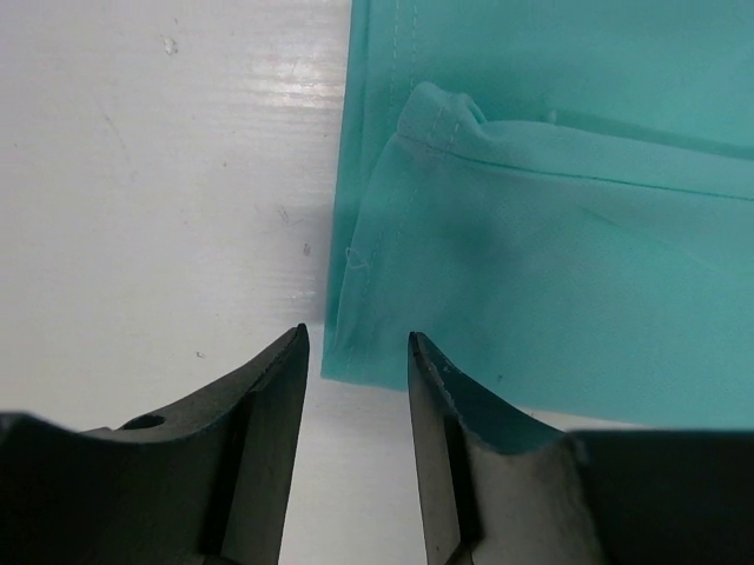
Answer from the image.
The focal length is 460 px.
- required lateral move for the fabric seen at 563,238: right
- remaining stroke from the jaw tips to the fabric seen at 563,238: 3.7cm
